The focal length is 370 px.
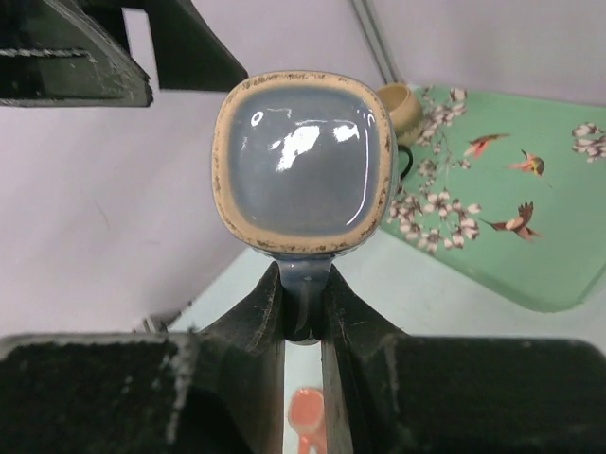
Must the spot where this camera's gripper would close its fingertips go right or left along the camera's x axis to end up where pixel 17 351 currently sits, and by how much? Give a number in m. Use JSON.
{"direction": "left", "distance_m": 0.026}

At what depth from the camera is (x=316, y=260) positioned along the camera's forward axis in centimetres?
10.3

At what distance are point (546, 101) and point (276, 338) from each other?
648 mm

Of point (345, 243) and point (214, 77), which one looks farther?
point (214, 77)

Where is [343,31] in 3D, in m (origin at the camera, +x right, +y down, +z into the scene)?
(0.071, -0.389, 0.722)

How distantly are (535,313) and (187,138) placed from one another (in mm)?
581

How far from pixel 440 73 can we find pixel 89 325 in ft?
2.715

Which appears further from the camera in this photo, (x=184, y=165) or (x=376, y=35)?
(x=376, y=35)

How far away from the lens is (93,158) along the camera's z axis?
0.583m

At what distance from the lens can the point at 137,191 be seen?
64.1cm

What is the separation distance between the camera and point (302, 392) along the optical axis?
1.291ft

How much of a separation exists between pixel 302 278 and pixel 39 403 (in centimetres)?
8.1

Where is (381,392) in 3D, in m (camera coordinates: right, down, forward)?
(0.008, 0.018, 0.040)

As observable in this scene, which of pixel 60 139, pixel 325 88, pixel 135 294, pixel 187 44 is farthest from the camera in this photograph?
pixel 135 294

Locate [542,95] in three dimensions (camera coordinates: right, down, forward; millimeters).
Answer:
(367, -210, 572)

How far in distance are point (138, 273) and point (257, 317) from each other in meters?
0.694

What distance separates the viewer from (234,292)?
2.198 ft

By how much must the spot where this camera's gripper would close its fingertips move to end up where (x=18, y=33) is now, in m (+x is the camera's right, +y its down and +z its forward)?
(-0.134, -0.109, 0.022)

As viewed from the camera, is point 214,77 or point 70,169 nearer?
point 214,77

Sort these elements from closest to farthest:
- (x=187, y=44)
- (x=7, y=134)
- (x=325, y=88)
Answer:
(x=325, y=88) < (x=187, y=44) < (x=7, y=134)

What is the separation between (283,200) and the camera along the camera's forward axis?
0.086 metres

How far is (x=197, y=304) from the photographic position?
70.5 centimetres

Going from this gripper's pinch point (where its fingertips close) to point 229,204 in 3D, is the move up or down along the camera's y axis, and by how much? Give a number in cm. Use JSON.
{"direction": "up", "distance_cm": 2.2}

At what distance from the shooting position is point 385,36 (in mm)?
741

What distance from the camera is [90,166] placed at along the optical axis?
58.5 cm

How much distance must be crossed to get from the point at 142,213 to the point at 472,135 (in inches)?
22.88

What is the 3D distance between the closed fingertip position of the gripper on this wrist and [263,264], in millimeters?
535
